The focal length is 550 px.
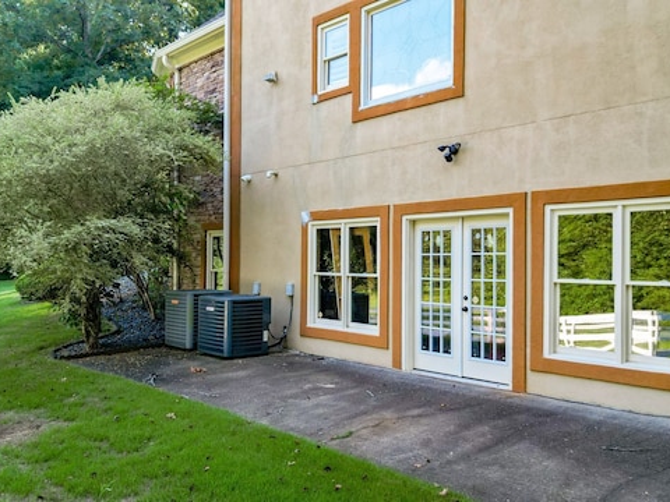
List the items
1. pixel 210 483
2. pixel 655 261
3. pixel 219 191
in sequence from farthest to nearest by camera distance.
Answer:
pixel 219 191 > pixel 655 261 > pixel 210 483

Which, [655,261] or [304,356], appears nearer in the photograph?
[655,261]

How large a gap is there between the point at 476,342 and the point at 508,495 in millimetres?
3440

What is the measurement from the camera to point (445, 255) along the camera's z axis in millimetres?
7660

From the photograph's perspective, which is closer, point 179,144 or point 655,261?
point 655,261

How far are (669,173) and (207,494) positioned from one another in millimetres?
5240

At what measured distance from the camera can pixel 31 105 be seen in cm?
872

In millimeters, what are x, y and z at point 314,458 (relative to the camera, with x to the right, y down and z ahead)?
(-172, 1731, 4579)

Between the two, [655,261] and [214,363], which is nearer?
[655,261]

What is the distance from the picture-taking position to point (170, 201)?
10161 mm

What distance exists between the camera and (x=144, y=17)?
26.3 meters

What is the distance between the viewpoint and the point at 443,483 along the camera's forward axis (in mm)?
4131

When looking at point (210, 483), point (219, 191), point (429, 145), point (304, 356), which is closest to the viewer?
point (210, 483)

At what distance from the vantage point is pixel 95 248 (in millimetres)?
8411

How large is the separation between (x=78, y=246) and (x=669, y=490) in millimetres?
7526

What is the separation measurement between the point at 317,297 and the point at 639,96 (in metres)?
5.47

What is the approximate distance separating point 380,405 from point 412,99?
4.26 m

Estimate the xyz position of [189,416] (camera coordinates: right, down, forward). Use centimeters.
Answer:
(-154, 174, 571)

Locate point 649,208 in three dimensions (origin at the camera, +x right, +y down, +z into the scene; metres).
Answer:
(3.23, -0.44, 5.84)

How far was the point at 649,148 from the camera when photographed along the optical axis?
5.80 meters

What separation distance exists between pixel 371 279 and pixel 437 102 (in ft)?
9.15

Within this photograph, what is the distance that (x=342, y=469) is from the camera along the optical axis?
14.2ft

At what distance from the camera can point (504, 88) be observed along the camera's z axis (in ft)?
22.8
